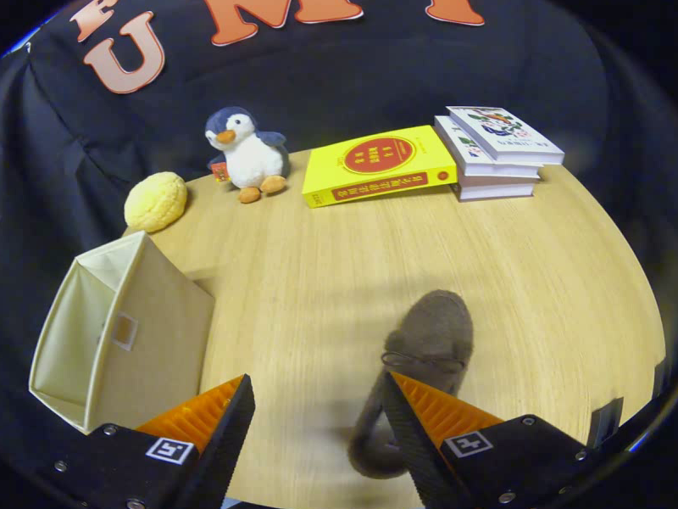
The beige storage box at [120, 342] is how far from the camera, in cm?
Approximately 19.9 centimeters

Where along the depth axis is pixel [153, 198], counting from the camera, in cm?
Approximately 52.9 centimeters

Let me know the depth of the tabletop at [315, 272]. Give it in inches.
Approximately 15.9 inches

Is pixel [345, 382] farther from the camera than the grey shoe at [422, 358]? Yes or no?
Yes

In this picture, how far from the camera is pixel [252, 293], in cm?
Approximately 40.1 centimeters

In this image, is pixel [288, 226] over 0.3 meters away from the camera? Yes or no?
Yes

